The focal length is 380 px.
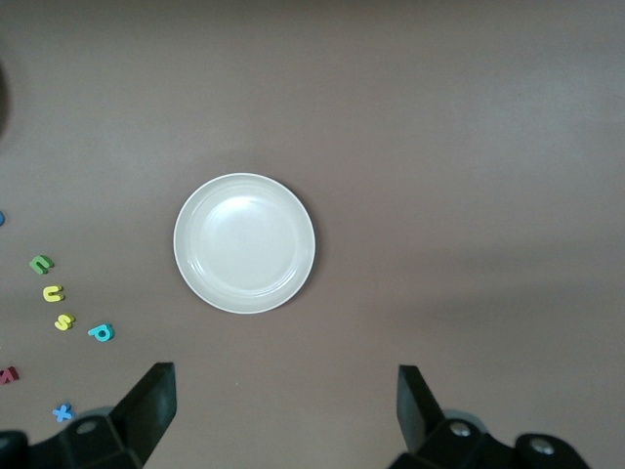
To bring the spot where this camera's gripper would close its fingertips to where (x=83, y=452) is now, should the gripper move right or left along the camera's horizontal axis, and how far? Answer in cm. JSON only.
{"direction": "left", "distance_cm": 4.8}

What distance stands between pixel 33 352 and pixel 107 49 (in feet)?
1.54

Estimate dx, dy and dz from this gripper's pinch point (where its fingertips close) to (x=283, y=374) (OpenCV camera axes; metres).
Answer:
(-0.037, 0.151, 0.411)

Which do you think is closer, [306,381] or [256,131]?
[256,131]

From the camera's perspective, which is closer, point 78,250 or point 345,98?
point 345,98

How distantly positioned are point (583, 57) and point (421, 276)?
368mm

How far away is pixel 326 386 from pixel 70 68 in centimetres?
59.1

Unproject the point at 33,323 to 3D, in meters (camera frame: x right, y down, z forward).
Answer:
(-0.433, 0.135, 0.576)

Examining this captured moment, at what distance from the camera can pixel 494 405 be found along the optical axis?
1.868 feet

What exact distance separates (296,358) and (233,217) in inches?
9.07

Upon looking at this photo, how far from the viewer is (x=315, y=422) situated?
58.3 centimetres

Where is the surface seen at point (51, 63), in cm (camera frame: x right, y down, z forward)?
(-37.1, -24.2, 52.7)

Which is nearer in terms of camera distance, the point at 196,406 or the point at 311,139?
the point at 311,139

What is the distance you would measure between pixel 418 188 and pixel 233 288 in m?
0.30

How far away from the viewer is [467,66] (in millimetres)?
512

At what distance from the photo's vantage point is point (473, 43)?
0.51 m

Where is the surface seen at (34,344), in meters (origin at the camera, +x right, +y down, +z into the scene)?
(-0.435, 0.168, 0.581)

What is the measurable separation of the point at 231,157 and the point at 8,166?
0.33 m

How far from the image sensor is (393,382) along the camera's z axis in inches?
22.43

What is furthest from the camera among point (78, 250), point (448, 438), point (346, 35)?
point (78, 250)

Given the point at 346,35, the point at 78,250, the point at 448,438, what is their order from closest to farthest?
the point at 448,438, the point at 346,35, the point at 78,250

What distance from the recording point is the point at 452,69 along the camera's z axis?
513 mm

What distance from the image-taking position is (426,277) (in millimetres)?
549

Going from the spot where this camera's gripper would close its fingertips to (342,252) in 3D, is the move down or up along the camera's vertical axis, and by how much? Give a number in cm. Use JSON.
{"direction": "up", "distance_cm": 3.6}

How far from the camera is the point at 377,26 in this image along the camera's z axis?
0.51 meters

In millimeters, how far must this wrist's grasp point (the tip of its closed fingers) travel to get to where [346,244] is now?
390

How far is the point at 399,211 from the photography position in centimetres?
53.8
